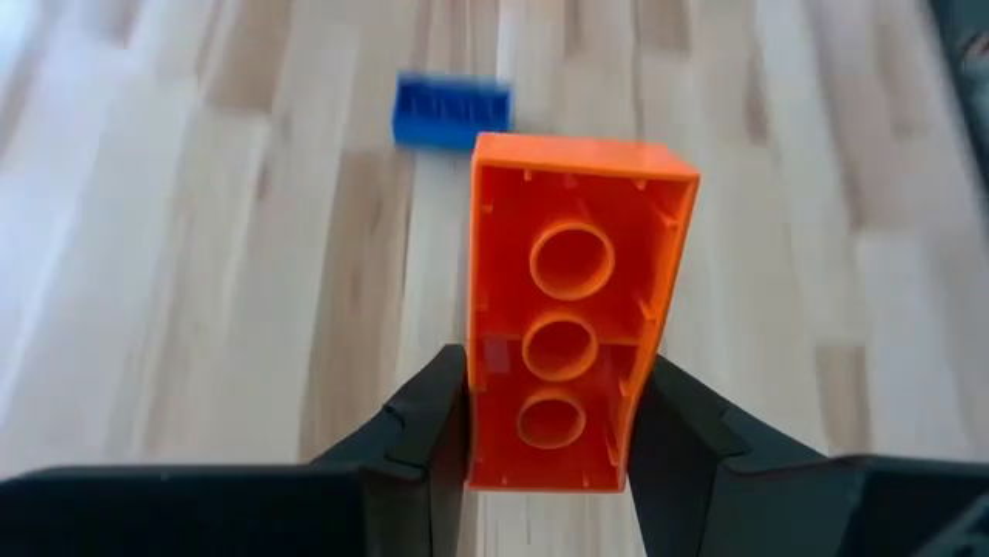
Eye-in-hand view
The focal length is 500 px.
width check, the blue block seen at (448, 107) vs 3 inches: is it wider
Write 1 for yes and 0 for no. 0
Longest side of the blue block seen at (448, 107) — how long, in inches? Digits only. 2.5
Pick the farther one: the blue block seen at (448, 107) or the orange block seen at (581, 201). blue block
